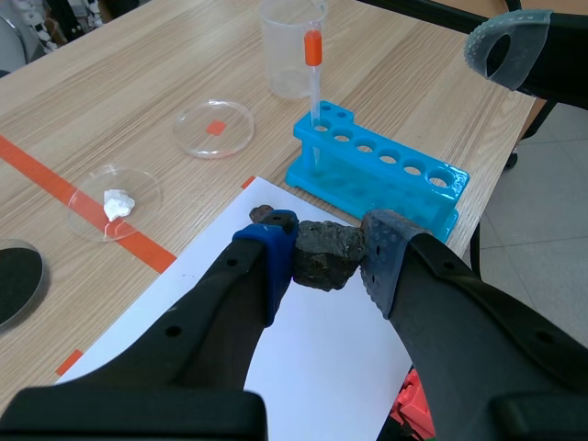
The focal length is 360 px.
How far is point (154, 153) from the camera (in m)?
0.394
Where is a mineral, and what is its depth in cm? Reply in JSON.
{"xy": [322, 251], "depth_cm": 13.4}
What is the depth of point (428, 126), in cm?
42.3
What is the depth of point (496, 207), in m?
1.191
